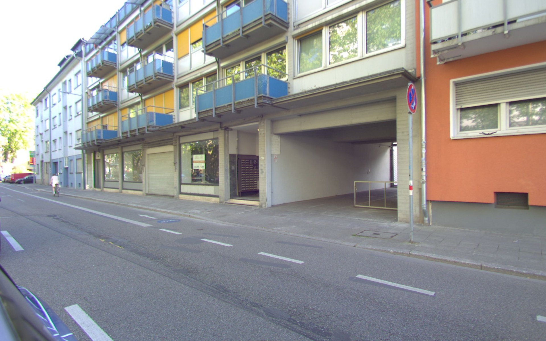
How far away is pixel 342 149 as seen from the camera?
15661 mm

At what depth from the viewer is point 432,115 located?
6884 mm

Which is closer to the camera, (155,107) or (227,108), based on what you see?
(227,108)

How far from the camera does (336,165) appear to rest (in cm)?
1516

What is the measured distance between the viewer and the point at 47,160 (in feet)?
127

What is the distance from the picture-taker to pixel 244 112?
10.5 meters

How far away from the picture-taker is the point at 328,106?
9089 millimetres

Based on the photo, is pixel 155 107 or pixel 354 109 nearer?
pixel 354 109

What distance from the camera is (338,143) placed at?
50.4 ft

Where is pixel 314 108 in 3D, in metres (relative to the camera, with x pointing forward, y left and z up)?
(9.39, -1.52, 1.95)

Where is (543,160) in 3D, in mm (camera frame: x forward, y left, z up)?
(5579, -5407, 181)

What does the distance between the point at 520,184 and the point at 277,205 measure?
24.6 ft

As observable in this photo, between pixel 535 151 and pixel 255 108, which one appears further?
pixel 255 108

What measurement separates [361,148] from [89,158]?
947 inches

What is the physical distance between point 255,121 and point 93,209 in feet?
28.3

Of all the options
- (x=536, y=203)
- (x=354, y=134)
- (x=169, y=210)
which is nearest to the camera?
(x=536, y=203)

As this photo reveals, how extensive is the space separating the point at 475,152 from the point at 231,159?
9052mm

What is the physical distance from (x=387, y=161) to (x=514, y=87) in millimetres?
14979

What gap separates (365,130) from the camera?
13.6 meters

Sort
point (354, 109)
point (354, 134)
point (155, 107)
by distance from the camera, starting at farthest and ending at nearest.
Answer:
point (155, 107) > point (354, 134) > point (354, 109)

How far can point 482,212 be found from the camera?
6.40 metres

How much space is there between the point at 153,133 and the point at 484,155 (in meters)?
14.3

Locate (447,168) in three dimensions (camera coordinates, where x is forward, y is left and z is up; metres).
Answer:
(6.68, -4.21, 0.03)
